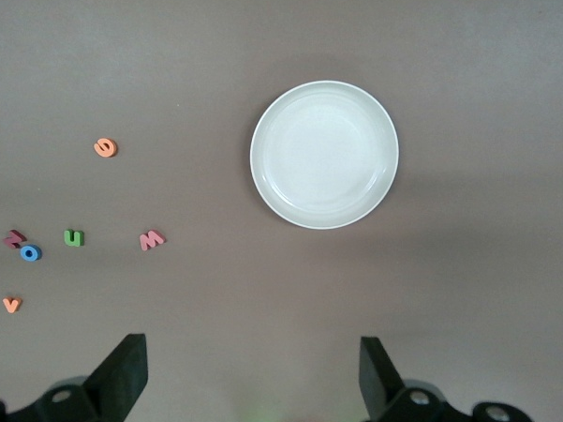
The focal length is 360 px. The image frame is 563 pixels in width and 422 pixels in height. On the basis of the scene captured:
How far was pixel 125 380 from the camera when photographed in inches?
5.06

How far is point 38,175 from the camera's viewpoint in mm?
512

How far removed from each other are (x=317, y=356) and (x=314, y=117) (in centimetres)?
38.6

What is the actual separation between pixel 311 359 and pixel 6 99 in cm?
59.1

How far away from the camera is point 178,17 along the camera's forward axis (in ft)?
1.497

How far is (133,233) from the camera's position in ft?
1.763

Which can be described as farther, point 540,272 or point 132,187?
point 540,272

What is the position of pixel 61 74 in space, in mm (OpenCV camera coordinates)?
(-291, -180, 474)

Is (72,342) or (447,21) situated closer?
(447,21)

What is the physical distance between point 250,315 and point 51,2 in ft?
1.662

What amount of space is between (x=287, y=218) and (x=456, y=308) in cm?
31.5

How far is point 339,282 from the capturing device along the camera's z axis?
0.562 metres

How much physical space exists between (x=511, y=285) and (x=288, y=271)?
13.82 inches

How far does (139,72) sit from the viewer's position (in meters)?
0.474

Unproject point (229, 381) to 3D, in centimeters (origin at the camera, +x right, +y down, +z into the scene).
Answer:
(-9.0, 29.1, 61.5)

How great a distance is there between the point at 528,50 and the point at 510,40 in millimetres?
29

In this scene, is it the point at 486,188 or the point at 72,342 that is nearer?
the point at 486,188

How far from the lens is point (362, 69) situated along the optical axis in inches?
18.73

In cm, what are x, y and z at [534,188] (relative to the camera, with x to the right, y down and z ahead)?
(36.6, -3.3, 52.1)

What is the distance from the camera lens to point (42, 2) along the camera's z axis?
451mm

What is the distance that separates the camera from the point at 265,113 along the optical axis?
0.467 metres
